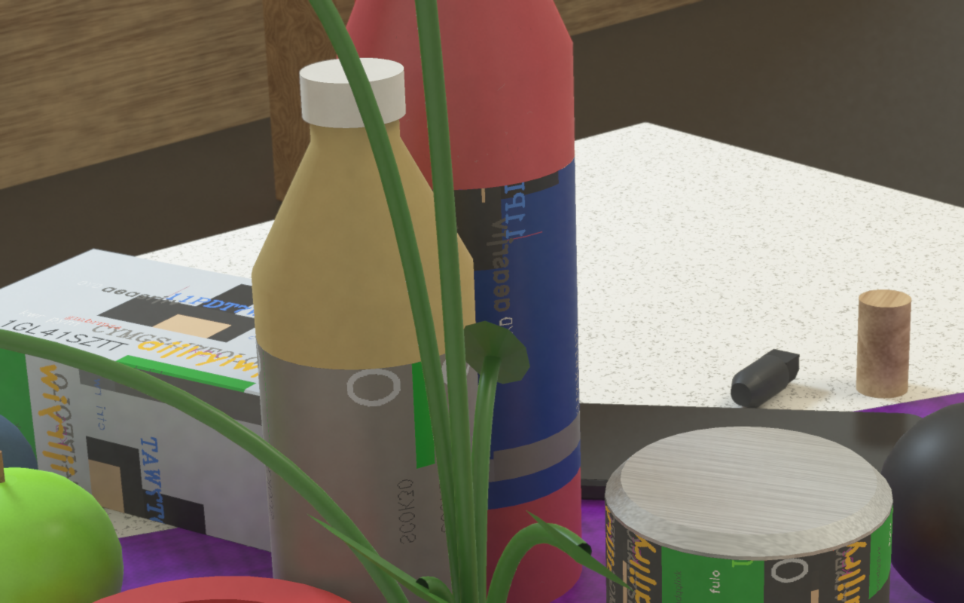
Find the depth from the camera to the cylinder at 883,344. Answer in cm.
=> Somewhere near 87.0 centimetres.
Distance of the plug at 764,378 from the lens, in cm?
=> The plug at 764,378 sits about 86.7 centimetres away.
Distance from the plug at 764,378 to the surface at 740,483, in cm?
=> roughly 32.3 centimetres
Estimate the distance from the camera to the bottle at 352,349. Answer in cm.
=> It's 60.7 centimetres away.
